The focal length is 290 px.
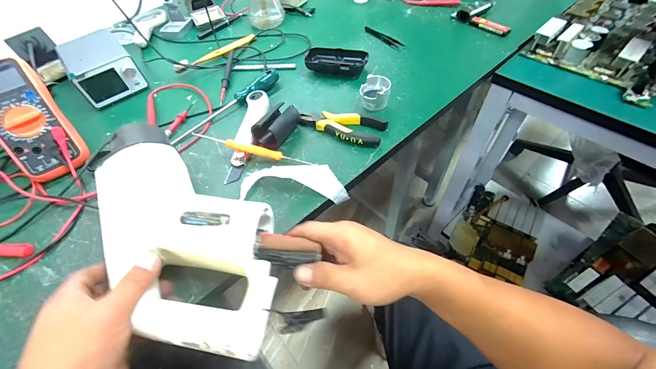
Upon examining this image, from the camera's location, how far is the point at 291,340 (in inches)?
37.99

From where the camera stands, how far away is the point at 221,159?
16.07 inches

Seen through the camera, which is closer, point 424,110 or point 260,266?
point 260,266

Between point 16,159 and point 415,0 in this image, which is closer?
point 16,159

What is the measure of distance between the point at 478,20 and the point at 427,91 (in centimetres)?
25.9

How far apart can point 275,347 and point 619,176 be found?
4.625 ft

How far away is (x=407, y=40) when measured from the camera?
0.567 m

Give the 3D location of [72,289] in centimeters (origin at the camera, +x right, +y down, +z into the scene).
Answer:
(-20.1, 8.3, 22.7)

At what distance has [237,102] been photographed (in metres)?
0.481

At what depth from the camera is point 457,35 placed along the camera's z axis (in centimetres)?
58.1

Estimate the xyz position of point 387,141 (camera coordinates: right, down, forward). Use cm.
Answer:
(8.4, -6.0, 40.3)

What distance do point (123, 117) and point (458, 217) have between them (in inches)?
37.96

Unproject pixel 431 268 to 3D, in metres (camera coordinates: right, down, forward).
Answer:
(0.094, 0.076, 0.261)

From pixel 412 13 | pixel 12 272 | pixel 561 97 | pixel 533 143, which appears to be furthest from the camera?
pixel 533 143

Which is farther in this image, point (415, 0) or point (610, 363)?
point (415, 0)

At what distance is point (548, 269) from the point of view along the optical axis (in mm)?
870

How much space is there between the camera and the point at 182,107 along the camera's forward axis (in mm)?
499

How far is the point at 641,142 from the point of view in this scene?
0.406 meters

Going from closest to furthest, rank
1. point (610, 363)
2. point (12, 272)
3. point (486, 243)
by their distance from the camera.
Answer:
point (610, 363) → point (12, 272) → point (486, 243)

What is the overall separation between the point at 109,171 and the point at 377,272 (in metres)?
0.294

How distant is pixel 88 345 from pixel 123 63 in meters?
0.483

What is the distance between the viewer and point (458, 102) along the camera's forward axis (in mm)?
853

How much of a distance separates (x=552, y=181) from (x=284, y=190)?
1383 millimetres
